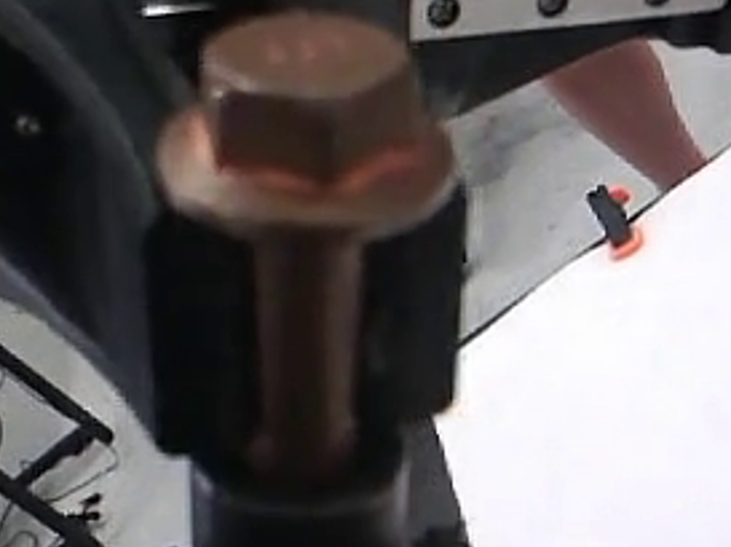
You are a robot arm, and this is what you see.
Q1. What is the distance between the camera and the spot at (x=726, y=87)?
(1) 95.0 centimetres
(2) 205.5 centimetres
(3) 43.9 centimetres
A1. 2

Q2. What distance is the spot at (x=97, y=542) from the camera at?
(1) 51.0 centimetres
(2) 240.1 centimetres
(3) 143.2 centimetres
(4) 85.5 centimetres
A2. 2

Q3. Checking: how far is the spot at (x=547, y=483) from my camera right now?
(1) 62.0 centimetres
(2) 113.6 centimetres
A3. 1

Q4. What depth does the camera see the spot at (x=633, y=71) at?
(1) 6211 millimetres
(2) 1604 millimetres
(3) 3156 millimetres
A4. 2

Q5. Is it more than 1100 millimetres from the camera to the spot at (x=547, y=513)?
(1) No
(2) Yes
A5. 1

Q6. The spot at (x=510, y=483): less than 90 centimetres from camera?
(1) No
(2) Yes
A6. 2

